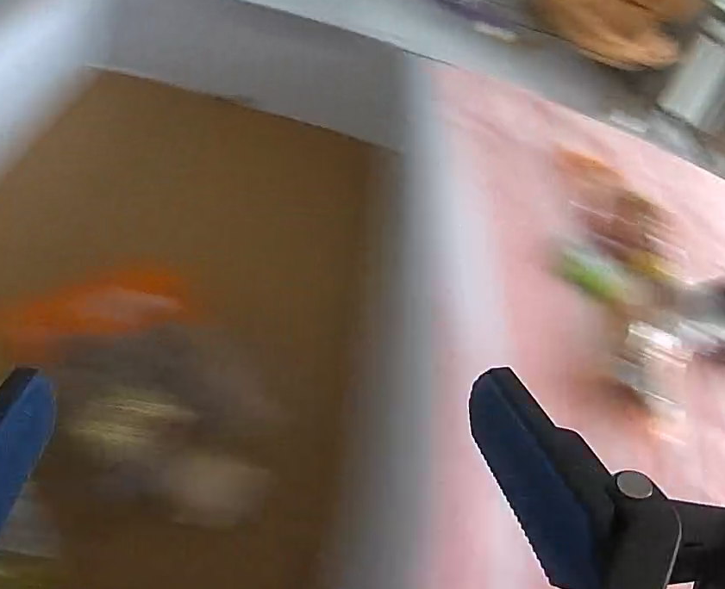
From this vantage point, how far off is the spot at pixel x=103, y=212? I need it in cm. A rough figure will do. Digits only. 30
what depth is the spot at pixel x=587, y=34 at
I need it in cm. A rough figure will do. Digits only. 173
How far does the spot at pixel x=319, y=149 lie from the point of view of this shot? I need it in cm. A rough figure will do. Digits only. 40
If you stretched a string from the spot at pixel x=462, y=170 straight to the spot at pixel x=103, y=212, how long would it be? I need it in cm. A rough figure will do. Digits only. 32
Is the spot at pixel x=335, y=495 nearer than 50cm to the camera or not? yes
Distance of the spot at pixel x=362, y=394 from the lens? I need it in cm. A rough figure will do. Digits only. 29
